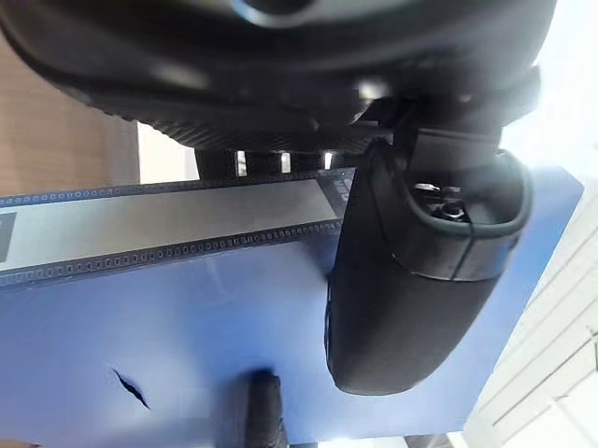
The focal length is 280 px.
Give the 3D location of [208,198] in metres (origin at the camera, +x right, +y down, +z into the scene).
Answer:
(-0.038, -0.015, 0.104)

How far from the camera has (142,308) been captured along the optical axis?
95 millimetres

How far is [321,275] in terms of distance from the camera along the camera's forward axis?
10.4 cm

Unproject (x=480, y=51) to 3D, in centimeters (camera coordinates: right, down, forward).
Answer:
(2.6, -2.9, 4.3)

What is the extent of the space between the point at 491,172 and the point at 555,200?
99 mm

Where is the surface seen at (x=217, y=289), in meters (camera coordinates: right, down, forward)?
(-0.033, 0.018, 0.098)

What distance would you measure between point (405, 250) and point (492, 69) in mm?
33

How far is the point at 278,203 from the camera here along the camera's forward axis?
10.3 cm

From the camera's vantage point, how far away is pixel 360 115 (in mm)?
55

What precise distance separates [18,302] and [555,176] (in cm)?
20.9

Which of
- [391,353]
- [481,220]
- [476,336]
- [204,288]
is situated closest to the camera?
[481,220]

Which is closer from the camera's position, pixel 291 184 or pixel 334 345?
pixel 334 345

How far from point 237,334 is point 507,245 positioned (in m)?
0.100

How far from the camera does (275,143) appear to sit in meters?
0.076

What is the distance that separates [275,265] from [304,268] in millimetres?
11

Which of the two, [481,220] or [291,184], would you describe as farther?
[291,184]

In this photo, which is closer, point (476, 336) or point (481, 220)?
point (481, 220)

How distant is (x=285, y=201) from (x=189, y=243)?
3.6 centimetres

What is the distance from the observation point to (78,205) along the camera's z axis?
0.100 m

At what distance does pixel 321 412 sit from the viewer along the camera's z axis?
0.173 m

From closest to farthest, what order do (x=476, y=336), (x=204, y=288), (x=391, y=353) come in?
(x=391, y=353) → (x=204, y=288) → (x=476, y=336)

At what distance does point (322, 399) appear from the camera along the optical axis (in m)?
0.163

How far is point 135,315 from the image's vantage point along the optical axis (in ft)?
0.315
